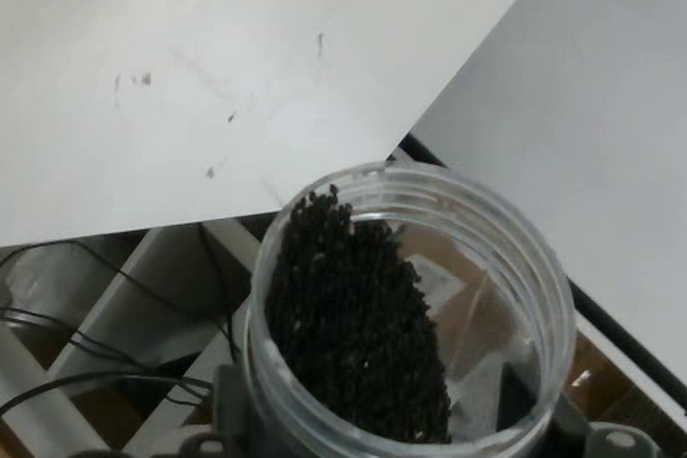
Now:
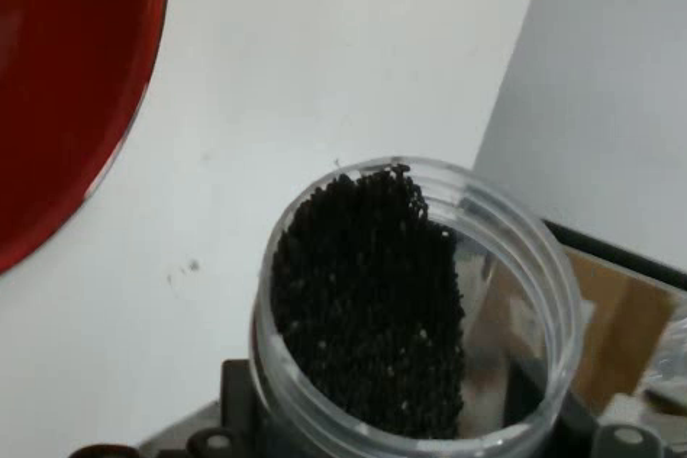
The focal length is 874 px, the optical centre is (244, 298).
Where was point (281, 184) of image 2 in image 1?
[261, 34]
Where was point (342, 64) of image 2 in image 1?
out of view
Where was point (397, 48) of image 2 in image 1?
out of view
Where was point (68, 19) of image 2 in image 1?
out of view
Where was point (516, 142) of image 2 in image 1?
[465, 104]
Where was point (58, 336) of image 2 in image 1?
out of view
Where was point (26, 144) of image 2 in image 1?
out of view
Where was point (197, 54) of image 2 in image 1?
out of view
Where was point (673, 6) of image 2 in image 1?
[660, 28]
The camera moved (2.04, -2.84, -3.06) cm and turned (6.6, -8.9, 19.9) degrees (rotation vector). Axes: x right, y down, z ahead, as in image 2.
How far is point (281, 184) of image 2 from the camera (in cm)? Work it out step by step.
Match in image 1: (261, 34)
Lens distortion: small
Without the rotation = (261, 34) rotated by (-6.6, 8.9, -19.9) degrees = (321, 124)
Shift in y = 124 - 184 = -60 px
Pixels from centre = 124 - 298 = -174 px
Depth = (focal length * move down - pixels from centre * move ahead) / shift = (874 * (-2.84) - (-174) * (-3.06)) / (-60) = (-2482.16 - 532.44) / (-60) = -3014.6 / (-60) = 50.2 cm
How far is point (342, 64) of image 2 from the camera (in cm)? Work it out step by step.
Match in image 1: out of view, so can't triangulate
Depth by eye ≈ 50.5 cm
